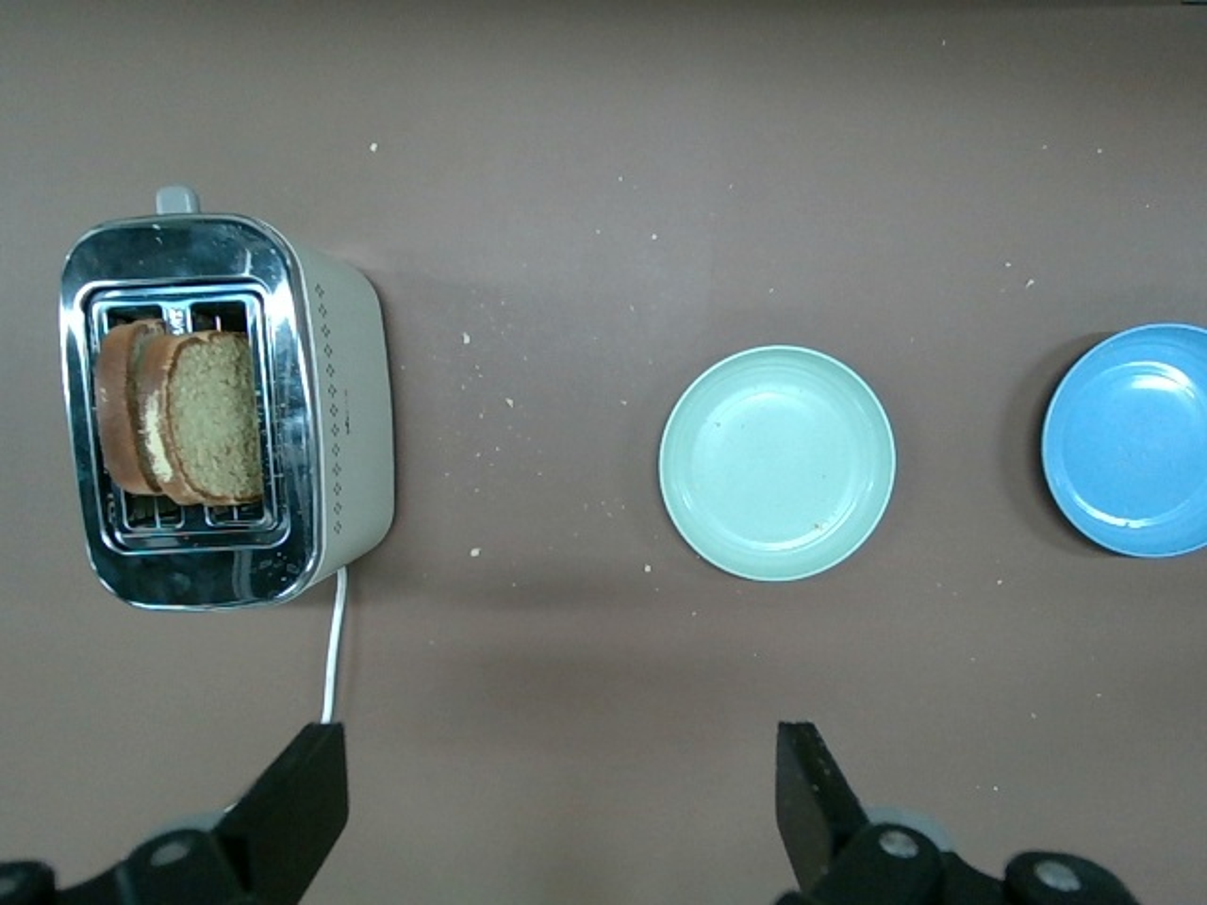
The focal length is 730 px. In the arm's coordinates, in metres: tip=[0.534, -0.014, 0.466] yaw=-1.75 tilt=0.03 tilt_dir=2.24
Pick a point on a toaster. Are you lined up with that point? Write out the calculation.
Toaster: at (349, 425)
Spot straight below the gripper: (607, 473)
Error right in the image ≈ -0.180 m
Error up in the image ≈ 0.053 m
Image right, in the arm's axes = (cos(yaw), sin(yaw)) = (cos(-1.75), sin(-1.75)) = (-0.178, -0.984)
Image up, in the arm's axes = (-sin(yaw), cos(yaw)) = (0.984, -0.178)
Move = error right * image right + error up * image up = -0.180 * (-0.178, -0.984) + 0.053 * (0.984, -0.178) = (0.084, 0.168) m
Goal = tip + move = (0.534, -0.014) + (0.084, 0.168) = (0.618, 0.154) m
Distance to move = sqrt(0.084^2 + 0.168^2) = 0.188 m
Lined up (within 0.02 m)? 0.188 >= 0.02, so no
